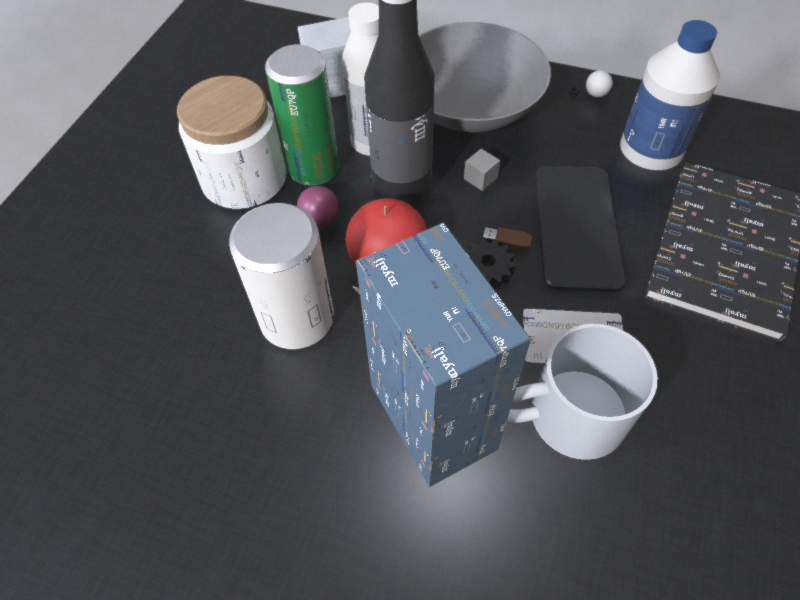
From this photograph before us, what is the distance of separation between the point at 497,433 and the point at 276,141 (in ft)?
1.141

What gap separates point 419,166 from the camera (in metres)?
0.612

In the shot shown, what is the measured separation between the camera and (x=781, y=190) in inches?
25.41

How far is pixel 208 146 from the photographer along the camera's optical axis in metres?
0.592

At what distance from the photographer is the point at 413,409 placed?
434 millimetres

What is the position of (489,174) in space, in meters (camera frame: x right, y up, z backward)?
(0.090, 0.126, -0.659)

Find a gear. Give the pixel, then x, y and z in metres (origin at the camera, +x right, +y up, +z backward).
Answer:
(495, 258), at (0.088, 0.038, -0.606)

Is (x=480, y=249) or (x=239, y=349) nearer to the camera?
(x=239, y=349)

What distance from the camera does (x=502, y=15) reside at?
2.050 meters

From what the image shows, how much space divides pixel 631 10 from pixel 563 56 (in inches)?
12.87

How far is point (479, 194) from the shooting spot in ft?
2.186

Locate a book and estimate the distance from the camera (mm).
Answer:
(729,251), 606 mm

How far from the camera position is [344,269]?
61.8 centimetres

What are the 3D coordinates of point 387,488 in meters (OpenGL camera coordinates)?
(-0.010, -0.144, -0.504)

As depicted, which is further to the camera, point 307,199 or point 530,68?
point 530,68

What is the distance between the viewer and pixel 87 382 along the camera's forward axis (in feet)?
1.831

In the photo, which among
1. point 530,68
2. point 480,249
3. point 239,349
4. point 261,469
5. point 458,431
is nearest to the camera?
point 458,431

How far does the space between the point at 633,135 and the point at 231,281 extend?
0.425 meters

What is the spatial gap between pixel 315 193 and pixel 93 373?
0.824 ft
